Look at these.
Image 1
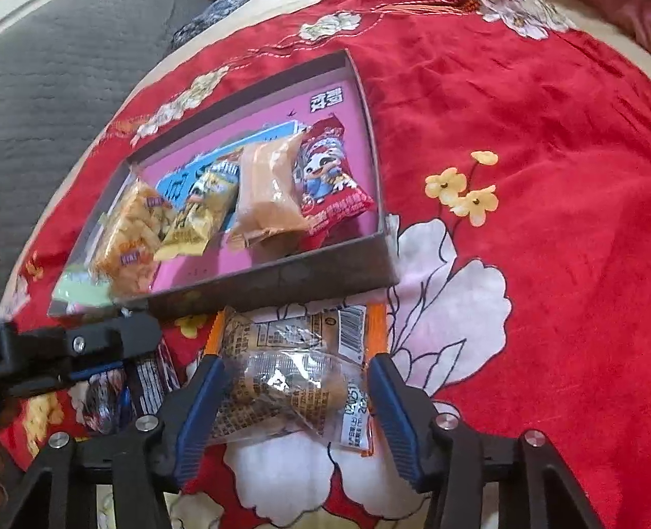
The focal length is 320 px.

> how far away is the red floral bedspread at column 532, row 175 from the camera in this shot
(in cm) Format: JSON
{"value_cm": 14.2}
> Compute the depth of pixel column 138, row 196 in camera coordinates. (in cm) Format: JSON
{"value_cm": 20.0}
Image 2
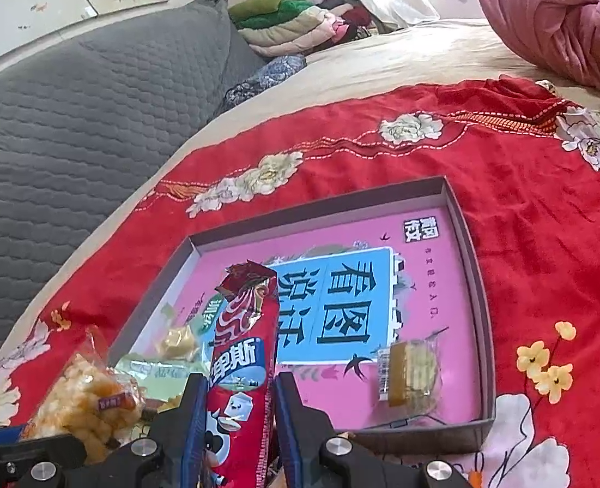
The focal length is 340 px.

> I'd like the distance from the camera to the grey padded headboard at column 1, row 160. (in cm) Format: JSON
{"value_cm": 54.4}
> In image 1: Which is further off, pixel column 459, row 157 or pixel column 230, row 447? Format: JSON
{"value": "pixel column 459, row 157"}
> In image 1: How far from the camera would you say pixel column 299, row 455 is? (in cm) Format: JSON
{"value_cm": 11.3}
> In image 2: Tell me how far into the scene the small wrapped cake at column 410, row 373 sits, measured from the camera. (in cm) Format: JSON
{"value_cm": 15.6}
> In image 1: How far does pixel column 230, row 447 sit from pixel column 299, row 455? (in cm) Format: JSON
{"value_cm": 3.5}
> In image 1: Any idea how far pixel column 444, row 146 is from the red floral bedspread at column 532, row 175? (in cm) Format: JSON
{"value_cm": 5.6}
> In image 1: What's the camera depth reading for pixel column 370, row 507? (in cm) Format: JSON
{"value_cm": 8.7}
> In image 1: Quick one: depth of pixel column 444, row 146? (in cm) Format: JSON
{"value_cm": 17.2}
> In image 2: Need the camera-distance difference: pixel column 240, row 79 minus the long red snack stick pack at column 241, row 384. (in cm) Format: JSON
{"value_cm": 133.1}
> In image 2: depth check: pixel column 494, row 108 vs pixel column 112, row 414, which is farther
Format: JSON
{"value": "pixel column 494, row 108"}
